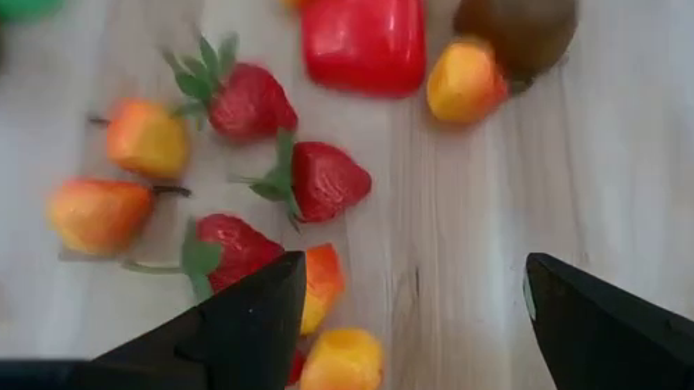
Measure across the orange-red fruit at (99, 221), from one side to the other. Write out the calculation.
Real size ≈ 2.7 cm
Opposite edges: (99, 181), (99, 254)
Apparent size = 254 - 181 = 73 px
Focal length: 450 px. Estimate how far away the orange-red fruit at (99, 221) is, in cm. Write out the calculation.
Depth = focal length * real size / apparent size = 450 * 2.7 / 73 = 16.6 cm
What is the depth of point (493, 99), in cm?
18.0
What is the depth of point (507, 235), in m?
0.182
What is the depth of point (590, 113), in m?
0.196
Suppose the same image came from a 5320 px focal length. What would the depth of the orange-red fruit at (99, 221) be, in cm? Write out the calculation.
Depth = focal length * real size / apparent size = 5320 * 2.7 / 73 = 196.8 cm
